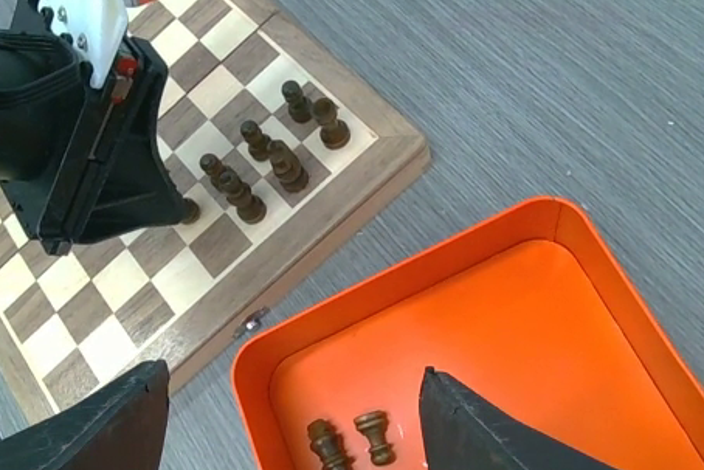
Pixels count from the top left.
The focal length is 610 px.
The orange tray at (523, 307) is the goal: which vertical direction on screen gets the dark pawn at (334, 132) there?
down
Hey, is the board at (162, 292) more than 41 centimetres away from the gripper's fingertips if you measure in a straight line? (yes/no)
no
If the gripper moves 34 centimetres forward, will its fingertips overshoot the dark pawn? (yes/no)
yes
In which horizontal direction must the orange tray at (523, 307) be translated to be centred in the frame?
left
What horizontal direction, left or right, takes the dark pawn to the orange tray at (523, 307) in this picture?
right
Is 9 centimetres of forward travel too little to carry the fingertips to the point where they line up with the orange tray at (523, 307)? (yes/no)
yes
